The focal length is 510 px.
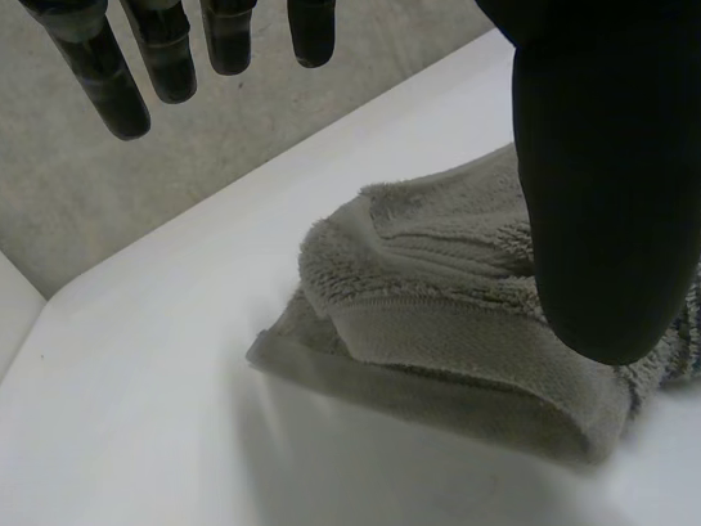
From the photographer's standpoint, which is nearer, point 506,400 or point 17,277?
point 506,400

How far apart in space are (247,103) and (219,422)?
0.485 meters

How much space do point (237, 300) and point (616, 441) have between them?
262 millimetres

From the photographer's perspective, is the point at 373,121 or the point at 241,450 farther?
the point at 373,121

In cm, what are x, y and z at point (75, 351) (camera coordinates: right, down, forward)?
(-24.1, 7.8, 43.0)

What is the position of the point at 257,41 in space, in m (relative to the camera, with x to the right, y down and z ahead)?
(-0.114, -0.273, 0.613)

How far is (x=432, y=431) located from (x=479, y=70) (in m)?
0.508

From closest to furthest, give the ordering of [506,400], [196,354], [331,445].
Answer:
[506,400]
[331,445]
[196,354]

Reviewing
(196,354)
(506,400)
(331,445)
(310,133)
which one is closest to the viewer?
(506,400)

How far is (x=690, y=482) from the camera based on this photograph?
13.2 cm

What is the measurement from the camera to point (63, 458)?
11.58 inches

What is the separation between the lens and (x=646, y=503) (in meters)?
0.133

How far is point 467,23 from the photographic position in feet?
2.254

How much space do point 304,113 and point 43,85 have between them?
0.309 metres

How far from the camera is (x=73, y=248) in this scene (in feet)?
2.073

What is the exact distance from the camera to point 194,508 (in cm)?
20.6

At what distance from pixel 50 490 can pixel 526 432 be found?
0.258 m

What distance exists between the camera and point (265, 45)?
24.33 inches

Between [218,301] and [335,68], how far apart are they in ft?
1.338

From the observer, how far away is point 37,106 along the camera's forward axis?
0.564 metres

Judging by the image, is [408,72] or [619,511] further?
[408,72]

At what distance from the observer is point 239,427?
0.774ft

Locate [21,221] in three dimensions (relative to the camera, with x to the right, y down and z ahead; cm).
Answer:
(-40.5, -5.1, 60.1)
